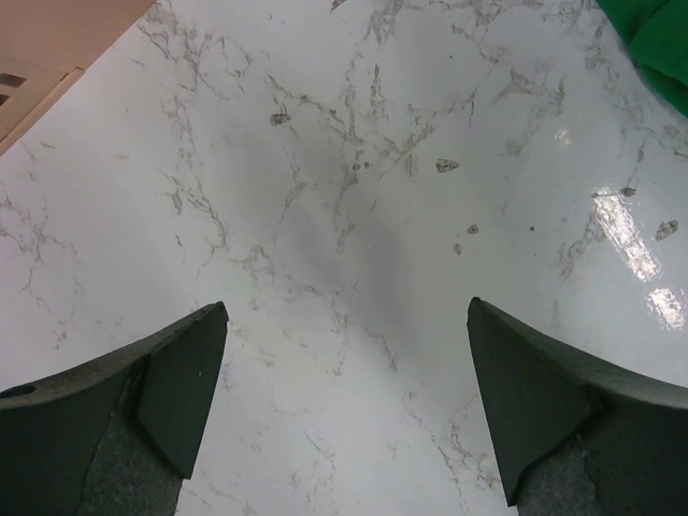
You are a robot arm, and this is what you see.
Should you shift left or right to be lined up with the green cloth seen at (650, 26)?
Right.
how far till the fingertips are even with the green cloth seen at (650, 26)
Approximately 10.4 cm.
